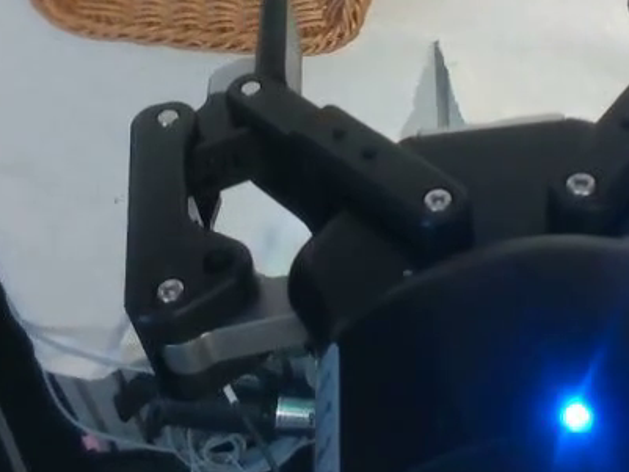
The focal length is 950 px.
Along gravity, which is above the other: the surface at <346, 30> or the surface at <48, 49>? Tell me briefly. It's the surface at <346, 30>.
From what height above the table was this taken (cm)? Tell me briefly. The camera is at 51.2 cm.
